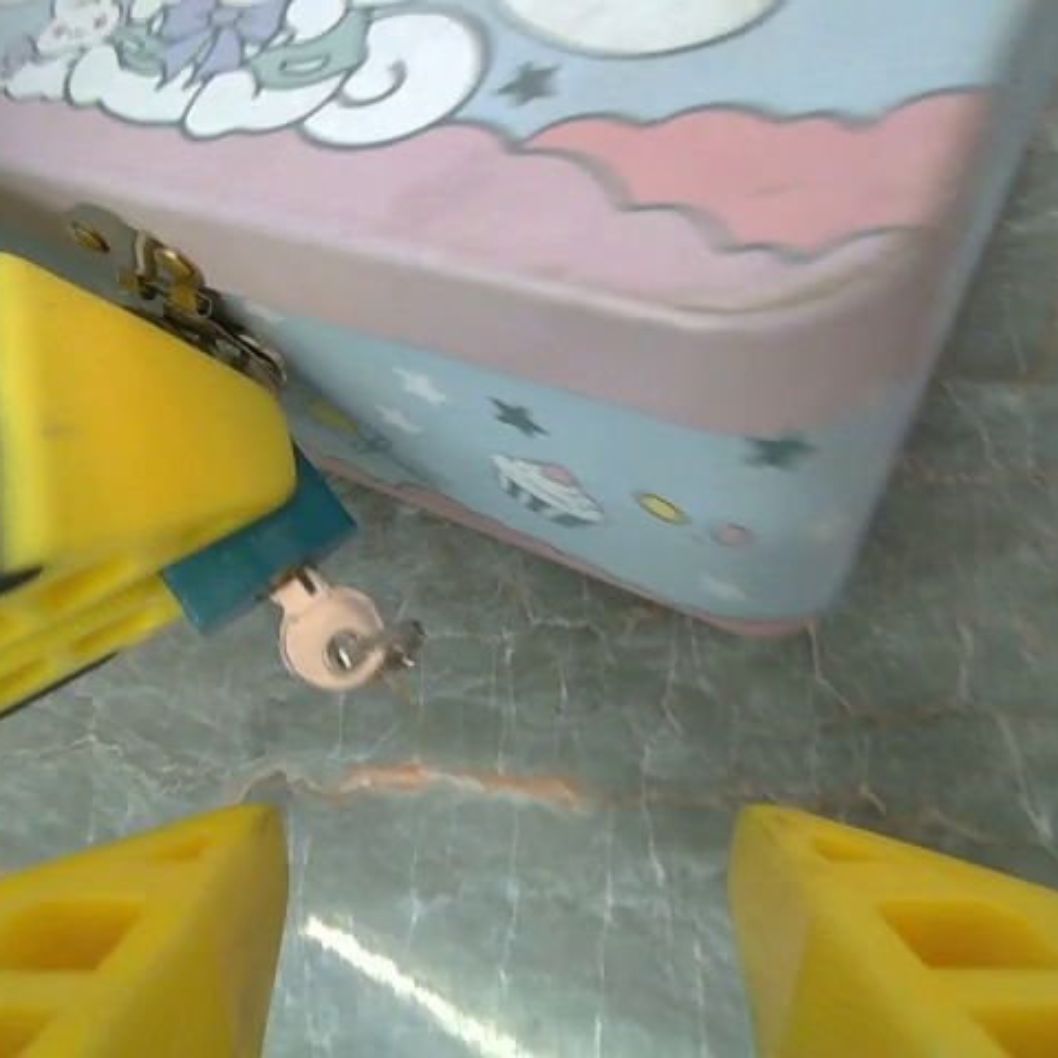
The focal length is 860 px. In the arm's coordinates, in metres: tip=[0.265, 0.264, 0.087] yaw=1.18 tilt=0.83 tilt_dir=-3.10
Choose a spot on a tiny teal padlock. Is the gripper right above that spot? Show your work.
Tiny teal padlock: pixel (230, 574)
Going straight down, the gripper lands at: (674, 813)
Gap right in the image ≈ -0.034 m
Gap up in the image ≈ 0.031 m
Image right, in the arm's axes = (cos(yaw), sin(yaw)) = (cos(1.18), sin(1.18)) = (0.381, 0.925)
Image up, in the arm's axes = (-sin(yaw), cos(yaw)) = (-0.925, 0.381)
Move = gap right × image right + gap up × image up = -0.034 × (0.381, 0.925) + 0.031 × (-0.925, 0.381) = (-0.042, -0.020) m
New position = tip + move = (0.265, 0.264) + (-0.042, -0.020) = (0.223, 0.244) m
Distance to move = √((-0.042)² + (-0.020)²) = 0.047 m
Lined up (within 0.02 m)? 0.047 ≥ 0.02, so no
